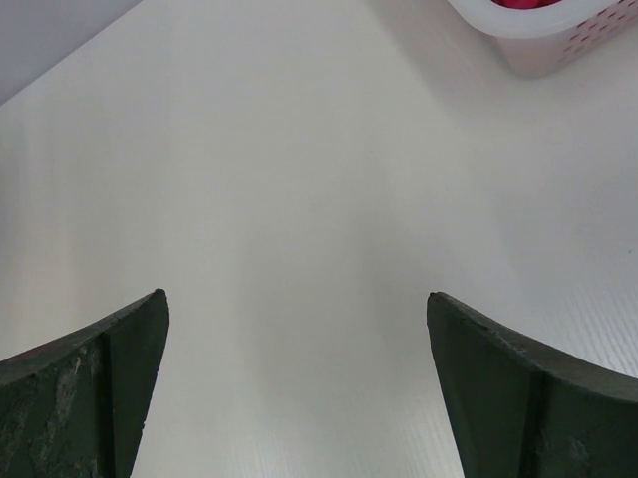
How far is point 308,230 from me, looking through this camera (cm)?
Approximately 33.5 cm.
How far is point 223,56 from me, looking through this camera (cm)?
Approximately 42.2 cm.
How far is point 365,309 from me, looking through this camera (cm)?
Approximately 30.0 cm.
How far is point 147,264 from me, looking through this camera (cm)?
Approximately 39.3 cm.
